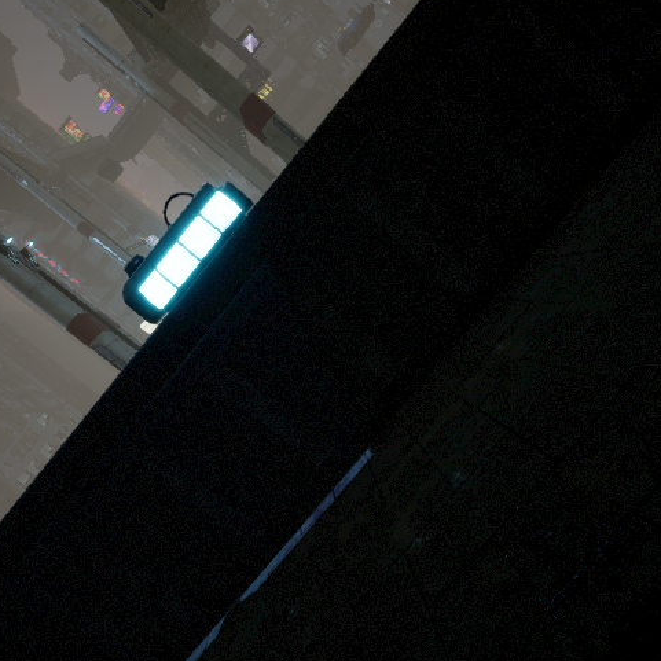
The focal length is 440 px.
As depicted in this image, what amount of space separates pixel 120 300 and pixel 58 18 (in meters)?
33.5

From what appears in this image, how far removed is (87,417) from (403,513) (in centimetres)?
273

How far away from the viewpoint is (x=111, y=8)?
1674 centimetres

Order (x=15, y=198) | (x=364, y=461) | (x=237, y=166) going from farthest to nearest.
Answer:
(x=15, y=198) > (x=237, y=166) > (x=364, y=461)

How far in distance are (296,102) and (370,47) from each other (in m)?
13.3

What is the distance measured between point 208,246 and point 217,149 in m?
30.9

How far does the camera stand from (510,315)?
3.23 metres

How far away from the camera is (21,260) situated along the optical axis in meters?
16.9

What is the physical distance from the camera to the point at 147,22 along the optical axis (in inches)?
611

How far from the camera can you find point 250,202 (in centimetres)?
362

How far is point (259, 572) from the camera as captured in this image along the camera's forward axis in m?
3.72

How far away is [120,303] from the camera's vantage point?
5477 centimetres

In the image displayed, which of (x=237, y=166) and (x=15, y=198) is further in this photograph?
(x=15, y=198)

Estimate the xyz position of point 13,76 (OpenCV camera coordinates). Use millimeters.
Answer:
(-46100, -36847, 62258)

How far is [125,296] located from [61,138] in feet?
250

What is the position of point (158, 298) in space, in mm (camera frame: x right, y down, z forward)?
(-1408, -257, 3541)

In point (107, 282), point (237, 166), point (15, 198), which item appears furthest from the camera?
point (107, 282)

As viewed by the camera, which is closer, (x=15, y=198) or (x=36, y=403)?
(x=15, y=198)

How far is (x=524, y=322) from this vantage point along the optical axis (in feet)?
9.81

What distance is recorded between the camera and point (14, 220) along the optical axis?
52.9 m

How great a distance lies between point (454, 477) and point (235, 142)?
3370 cm

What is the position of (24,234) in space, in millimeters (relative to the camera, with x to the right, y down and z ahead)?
(-38091, -11921, 53124)

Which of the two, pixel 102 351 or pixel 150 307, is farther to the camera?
pixel 102 351
